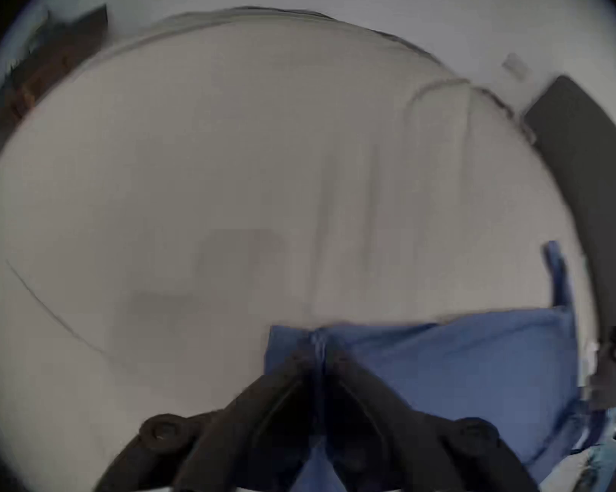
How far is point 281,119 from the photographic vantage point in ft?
0.604

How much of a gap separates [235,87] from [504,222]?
0.377m

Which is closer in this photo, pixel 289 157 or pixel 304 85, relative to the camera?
pixel 289 157

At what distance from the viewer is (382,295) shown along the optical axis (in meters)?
0.135

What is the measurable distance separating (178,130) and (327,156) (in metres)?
0.141

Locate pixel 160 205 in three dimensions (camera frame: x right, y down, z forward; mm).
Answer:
(-105, -30, 130)

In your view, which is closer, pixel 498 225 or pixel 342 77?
pixel 498 225

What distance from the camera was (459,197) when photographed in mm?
195

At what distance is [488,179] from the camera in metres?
0.234

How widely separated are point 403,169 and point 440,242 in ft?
0.257

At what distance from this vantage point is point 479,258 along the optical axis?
169 millimetres

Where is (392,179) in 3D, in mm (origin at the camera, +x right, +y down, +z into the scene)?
(75, -61, 178)

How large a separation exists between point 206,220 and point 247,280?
49 millimetres

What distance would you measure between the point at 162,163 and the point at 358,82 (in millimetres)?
279

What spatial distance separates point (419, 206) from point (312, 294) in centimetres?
12.4

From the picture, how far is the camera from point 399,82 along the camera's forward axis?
29.6 centimetres

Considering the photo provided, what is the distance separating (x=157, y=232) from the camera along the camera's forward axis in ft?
0.403

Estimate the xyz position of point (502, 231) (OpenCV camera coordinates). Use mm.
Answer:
(242, -21, 197)

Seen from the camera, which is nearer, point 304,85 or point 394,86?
point 304,85

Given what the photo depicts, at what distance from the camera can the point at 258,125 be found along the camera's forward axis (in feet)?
0.576

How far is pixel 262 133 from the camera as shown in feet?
0.564

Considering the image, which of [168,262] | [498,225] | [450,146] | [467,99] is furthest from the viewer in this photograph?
[467,99]

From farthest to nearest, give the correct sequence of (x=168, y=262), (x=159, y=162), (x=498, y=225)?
(x=498, y=225)
(x=159, y=162)
(x=168, y=262)
